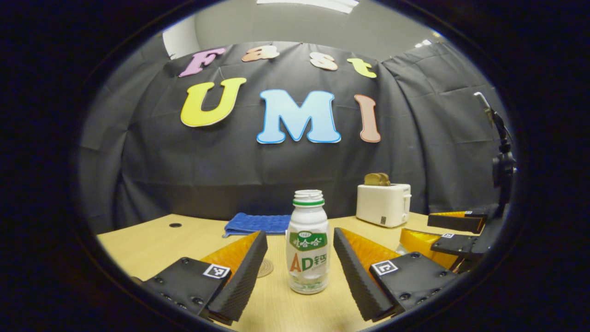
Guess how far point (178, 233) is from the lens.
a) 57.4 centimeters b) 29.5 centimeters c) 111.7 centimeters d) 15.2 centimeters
b
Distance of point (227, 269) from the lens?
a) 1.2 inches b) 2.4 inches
b
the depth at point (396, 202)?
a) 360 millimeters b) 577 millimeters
a
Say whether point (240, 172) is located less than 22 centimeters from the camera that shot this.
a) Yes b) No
b
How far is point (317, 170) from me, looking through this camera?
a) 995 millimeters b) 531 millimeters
b
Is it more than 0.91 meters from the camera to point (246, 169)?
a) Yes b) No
b
